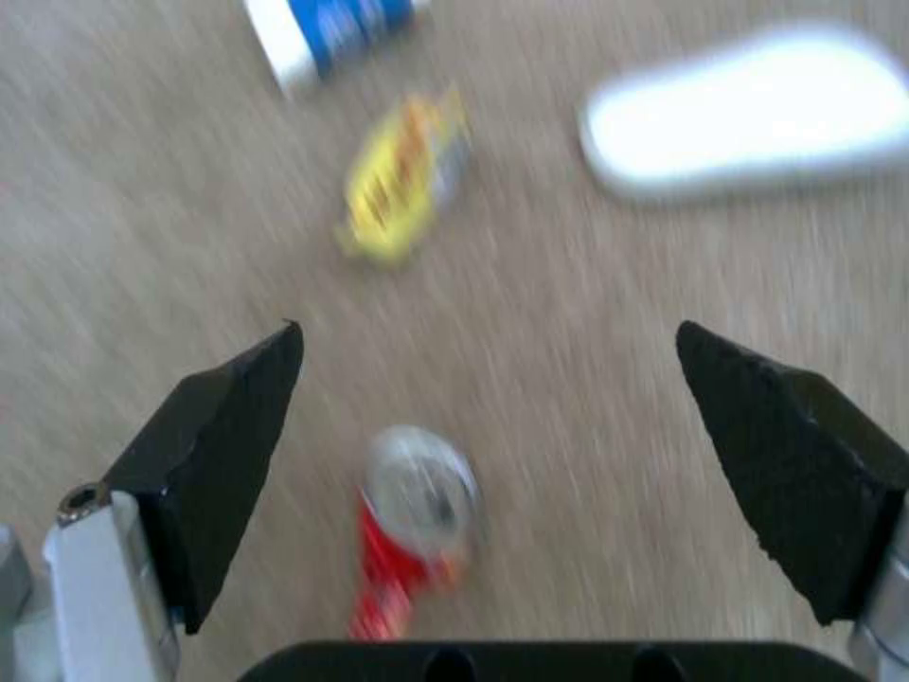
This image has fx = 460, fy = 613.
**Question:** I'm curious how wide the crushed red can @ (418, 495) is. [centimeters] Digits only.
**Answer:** 6.3

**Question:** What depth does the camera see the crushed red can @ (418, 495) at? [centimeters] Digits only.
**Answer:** 26.4

